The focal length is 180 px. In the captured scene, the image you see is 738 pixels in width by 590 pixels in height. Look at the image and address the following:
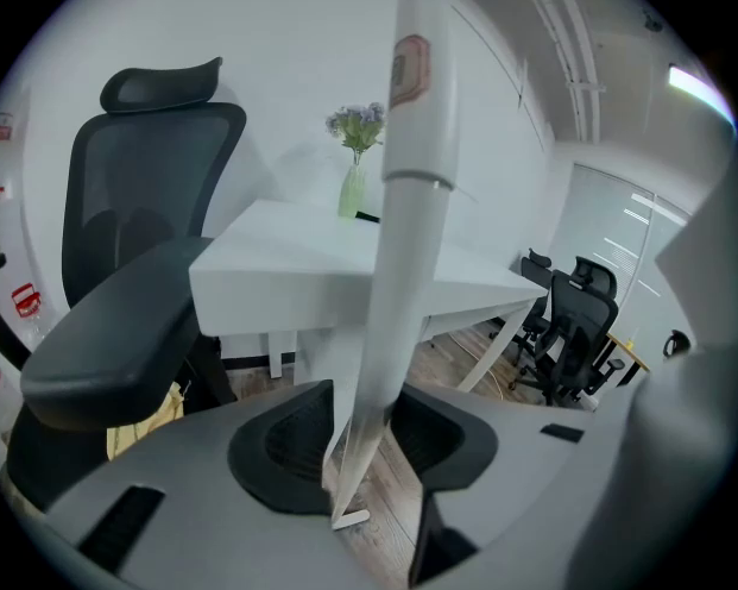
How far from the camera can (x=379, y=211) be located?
2.237 feet

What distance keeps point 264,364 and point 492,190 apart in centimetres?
174.1

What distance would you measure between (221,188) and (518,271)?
292.5 cm

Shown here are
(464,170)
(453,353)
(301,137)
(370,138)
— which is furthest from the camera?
(453,353)

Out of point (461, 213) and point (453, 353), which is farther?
point (453, 353)

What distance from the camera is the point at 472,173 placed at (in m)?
0.821

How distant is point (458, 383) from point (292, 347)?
1.067 meters

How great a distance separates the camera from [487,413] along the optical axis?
2.33 inches

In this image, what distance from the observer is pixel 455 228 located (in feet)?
3.184

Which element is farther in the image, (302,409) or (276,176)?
(276,176)

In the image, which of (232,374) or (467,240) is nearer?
(232,374)

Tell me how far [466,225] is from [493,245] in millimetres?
537

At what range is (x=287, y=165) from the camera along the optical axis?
447 mm

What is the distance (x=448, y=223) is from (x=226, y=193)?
100.9 cm

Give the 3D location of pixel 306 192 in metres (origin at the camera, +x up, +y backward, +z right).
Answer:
(0.335, -0.517, -0.203)

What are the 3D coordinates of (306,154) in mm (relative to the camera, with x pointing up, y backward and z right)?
(439, -454, -192)

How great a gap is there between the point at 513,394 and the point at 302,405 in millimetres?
1673

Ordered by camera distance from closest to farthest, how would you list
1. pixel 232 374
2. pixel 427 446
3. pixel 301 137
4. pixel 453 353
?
pixel 427 446 < pixel 301 137 < pixel 232 374 < pixel 453 353

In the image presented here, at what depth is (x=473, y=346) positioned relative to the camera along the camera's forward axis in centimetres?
155.6

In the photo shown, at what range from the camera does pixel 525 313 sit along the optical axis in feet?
1.805

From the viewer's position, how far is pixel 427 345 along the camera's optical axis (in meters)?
1.379

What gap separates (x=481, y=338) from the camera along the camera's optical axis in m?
1.752

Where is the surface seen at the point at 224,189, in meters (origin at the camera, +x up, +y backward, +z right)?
(0.308, -0.388, -0.420)
